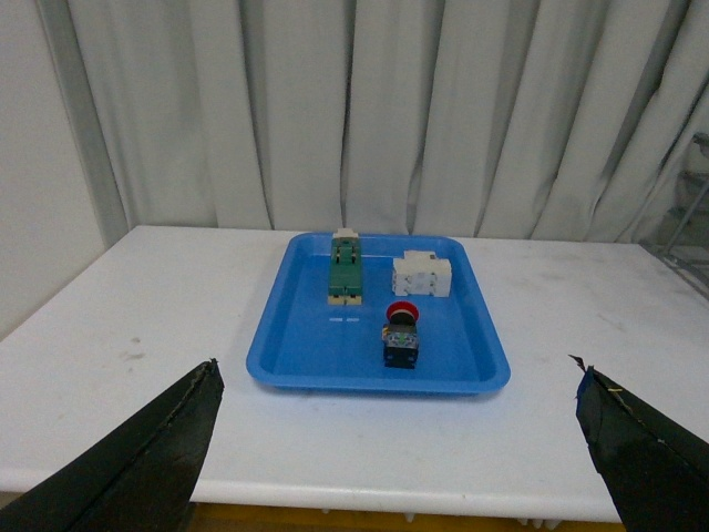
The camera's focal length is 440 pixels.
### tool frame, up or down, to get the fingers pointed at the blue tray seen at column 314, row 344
Down

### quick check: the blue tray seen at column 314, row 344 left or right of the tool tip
Left

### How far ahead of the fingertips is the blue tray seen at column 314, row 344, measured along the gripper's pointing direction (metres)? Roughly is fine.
~0.32 metres

